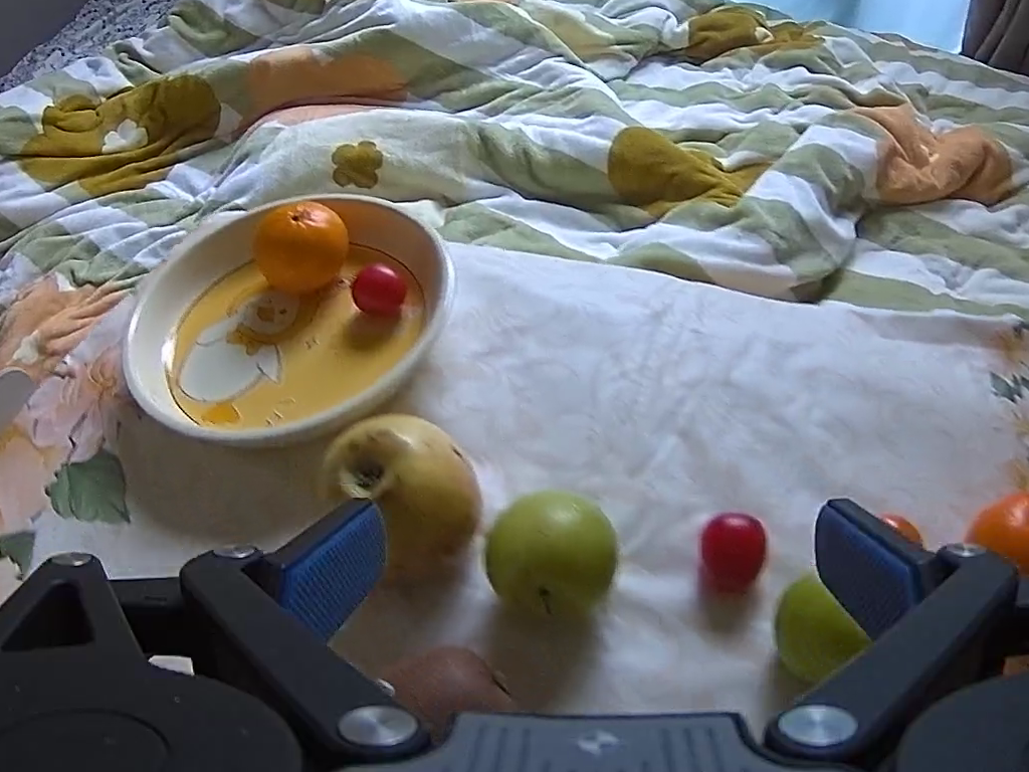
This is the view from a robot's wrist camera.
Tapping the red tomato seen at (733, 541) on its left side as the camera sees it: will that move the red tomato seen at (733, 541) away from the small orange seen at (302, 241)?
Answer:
Yes.
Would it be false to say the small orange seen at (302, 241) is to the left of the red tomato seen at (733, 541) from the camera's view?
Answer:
No.
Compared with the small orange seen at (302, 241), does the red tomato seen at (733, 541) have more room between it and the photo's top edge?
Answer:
Yes.
